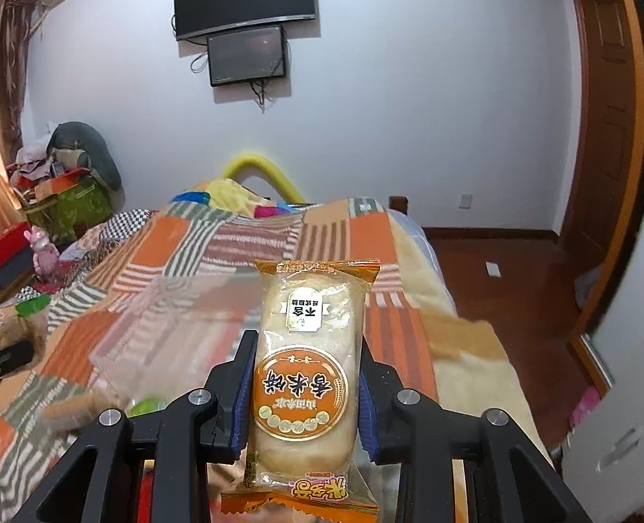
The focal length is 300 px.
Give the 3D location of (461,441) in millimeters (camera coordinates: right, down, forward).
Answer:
(38, 47, 63)

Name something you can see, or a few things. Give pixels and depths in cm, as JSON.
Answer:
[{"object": "orange rice cake", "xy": [307, 383], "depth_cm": 8.9}]

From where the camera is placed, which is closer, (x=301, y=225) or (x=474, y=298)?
(x=301, y=225)

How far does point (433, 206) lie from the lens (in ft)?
5.599

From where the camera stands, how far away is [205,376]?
0.302m

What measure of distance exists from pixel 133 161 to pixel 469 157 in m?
1.996

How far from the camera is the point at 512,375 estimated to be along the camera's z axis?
272mm

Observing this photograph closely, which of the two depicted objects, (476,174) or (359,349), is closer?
(359,349)

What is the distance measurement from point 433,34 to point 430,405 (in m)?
1.751

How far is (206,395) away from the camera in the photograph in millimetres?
75

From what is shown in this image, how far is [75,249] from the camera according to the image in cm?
96.6

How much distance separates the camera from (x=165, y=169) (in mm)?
1550

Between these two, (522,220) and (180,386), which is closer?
(180,386)

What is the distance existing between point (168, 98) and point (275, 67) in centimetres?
62.6

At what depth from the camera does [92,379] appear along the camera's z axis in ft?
0.986

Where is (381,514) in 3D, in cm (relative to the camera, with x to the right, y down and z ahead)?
(4.8, 18.3, 15.8)

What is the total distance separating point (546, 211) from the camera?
168.9 cm

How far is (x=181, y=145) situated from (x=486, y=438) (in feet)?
5.882
